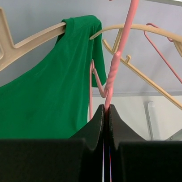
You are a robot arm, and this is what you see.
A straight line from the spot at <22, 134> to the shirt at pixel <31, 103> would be 7cm long.
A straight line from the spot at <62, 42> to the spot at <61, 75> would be 7cm long.
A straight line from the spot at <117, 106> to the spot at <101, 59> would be 29cm long.
